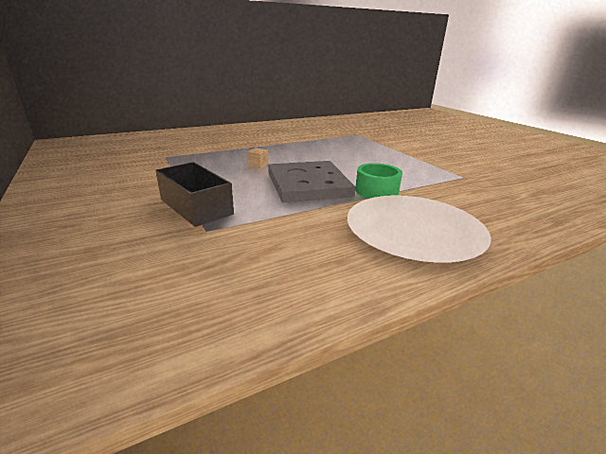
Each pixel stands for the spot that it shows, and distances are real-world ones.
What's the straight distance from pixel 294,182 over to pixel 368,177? 153 millimeters
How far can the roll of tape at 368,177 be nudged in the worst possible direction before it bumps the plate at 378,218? 7 millimeters
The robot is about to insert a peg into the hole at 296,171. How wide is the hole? 45 millimeters
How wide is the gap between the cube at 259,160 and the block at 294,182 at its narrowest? 39 millimeters
